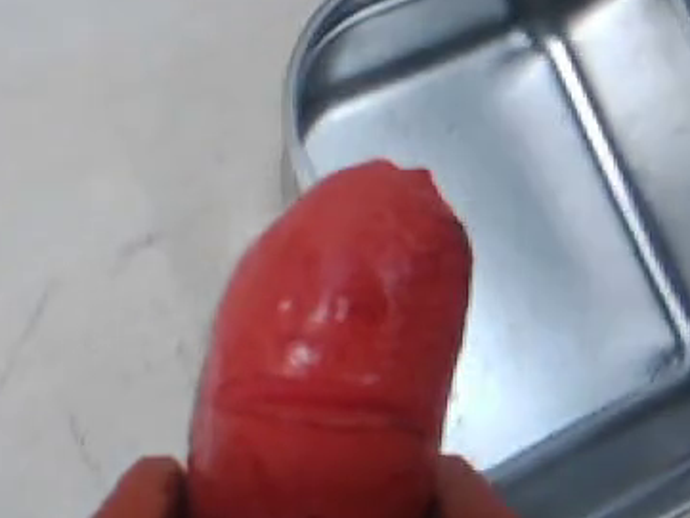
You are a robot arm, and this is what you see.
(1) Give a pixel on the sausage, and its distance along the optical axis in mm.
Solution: <331, 381>, 96 millimeters
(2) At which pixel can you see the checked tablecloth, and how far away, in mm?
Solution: No checked tablecloth in view
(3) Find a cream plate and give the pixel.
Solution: Not found
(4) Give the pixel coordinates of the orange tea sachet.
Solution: No orange tea sachet in this image
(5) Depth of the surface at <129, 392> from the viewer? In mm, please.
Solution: 259 millimeters
